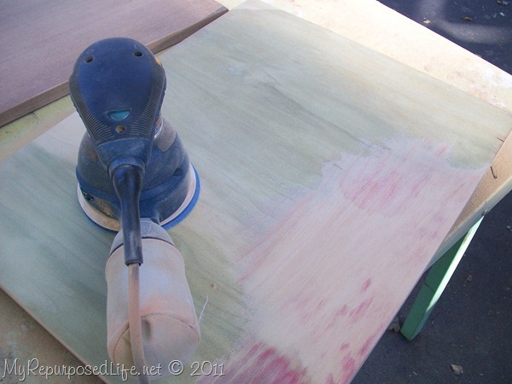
Does the sander body appear closer to the camera than the sanding disc in this picture?
Yes
Could you estimate how far the spot at (400, 191) is from the camera? Tell me briefly.
I'd estimate 91.2cm.
Which sits further from the lens, the spot at (410, 167) or the spot at (198, 3)? Tell me briefly.
The spot at (198, 3) is further away.
Depth of the spot at (40, 255) from the viewer? Tell me briefly.
It's about 84.4cm away.
